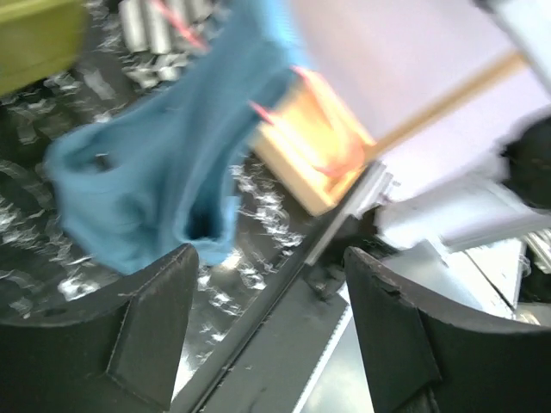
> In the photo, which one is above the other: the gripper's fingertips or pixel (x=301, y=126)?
Pixel (x=301, y=126)
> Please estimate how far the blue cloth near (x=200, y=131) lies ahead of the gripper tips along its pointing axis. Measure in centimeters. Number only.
11.0
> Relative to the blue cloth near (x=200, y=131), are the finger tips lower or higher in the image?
Lower
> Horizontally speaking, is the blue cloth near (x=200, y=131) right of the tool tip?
No
